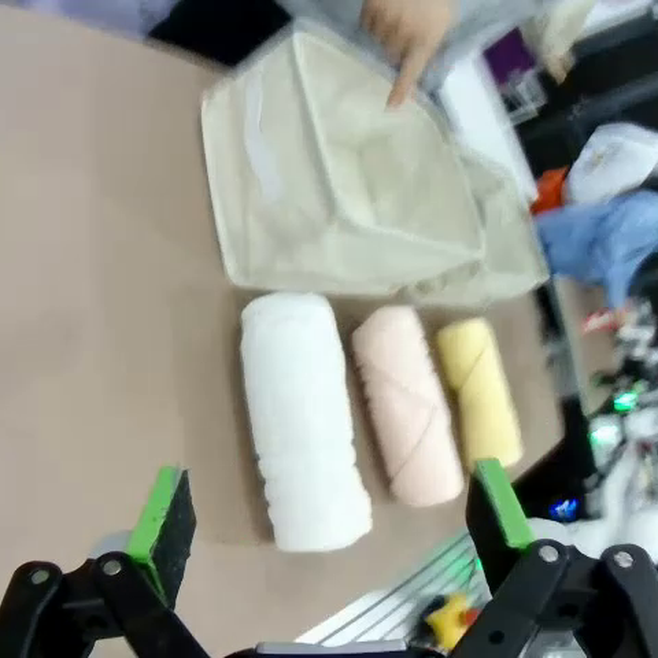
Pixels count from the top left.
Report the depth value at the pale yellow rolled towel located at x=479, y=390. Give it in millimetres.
Roughly 639 mm
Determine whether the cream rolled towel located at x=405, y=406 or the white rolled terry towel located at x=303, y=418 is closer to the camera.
The white rolled terry towel
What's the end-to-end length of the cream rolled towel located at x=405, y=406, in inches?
Roughly 8.4 in
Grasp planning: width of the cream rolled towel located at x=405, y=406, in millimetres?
Roughly 83 mm
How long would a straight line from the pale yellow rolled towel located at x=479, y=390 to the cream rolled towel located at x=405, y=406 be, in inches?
Roughly 7.4 in
